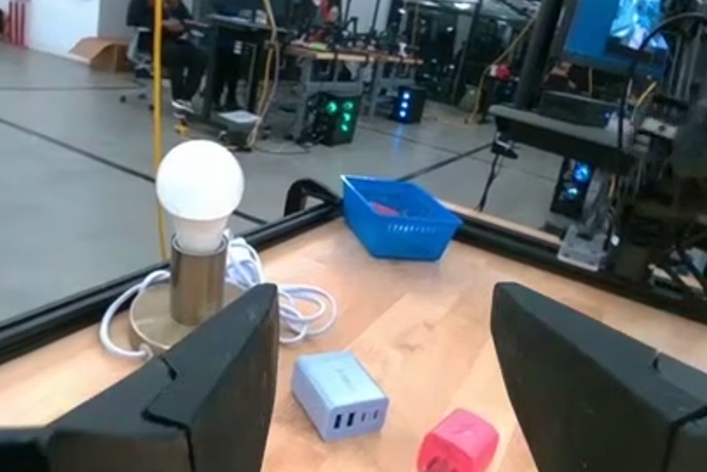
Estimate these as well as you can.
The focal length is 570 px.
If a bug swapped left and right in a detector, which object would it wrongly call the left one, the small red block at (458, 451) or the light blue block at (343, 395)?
The small red block.
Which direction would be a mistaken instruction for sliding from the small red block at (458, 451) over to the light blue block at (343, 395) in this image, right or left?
Right.
